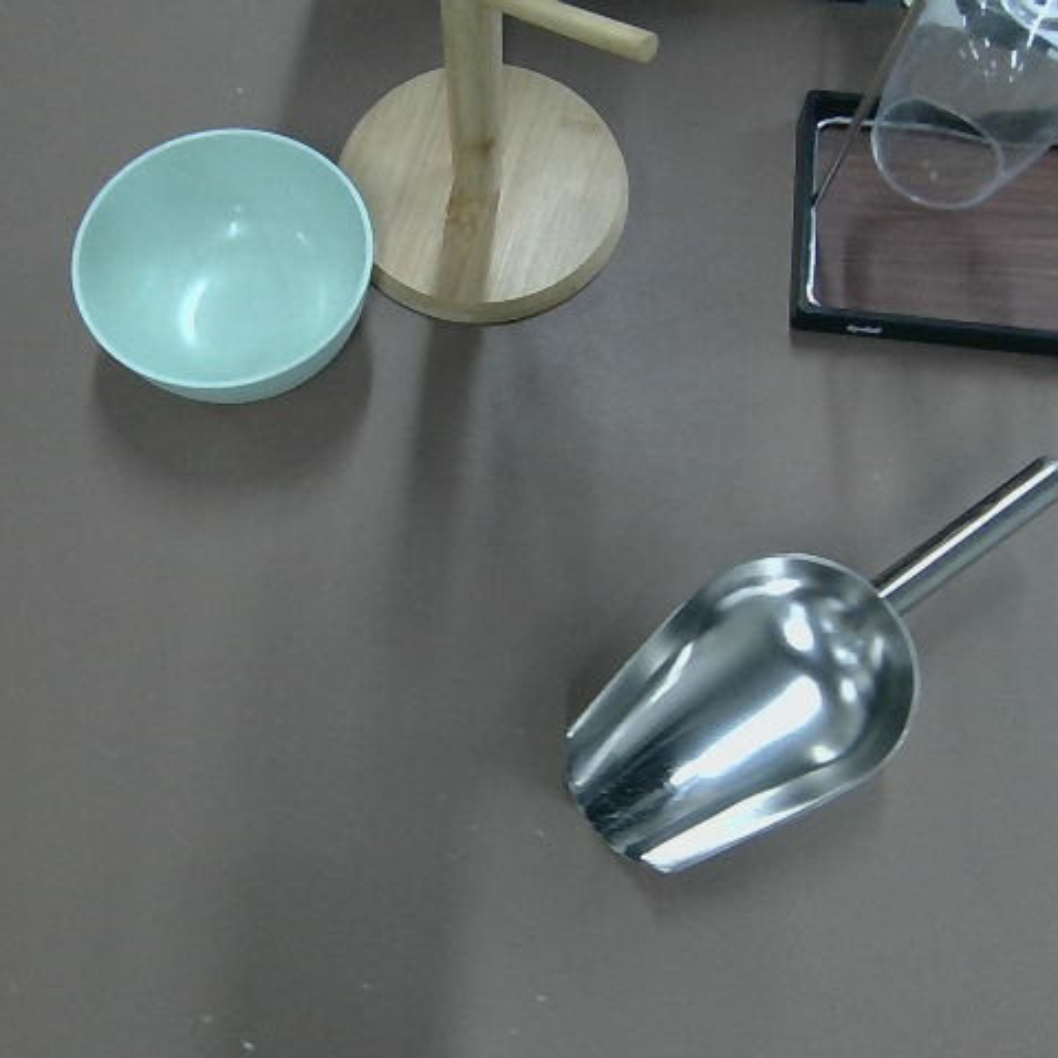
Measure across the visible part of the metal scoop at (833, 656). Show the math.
True span ~ 9.0 cm
Opposite edges: (783, 556), (885, 759)
Span in the image = sqrt((885 - 783)**2 + (759 - 556)**2) = 227 px
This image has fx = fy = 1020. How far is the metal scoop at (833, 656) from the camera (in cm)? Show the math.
Distance = focal length * true span / span in the image = 1020 * 9.0 / 227 = 40.4 cm
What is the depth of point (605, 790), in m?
0.417
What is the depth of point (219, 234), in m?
0.499
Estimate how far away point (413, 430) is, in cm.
48.6
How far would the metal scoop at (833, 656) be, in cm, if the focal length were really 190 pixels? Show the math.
Distance = focal length * true span / span in the image = 190 * 9.0 / 227 = 7.5 cm
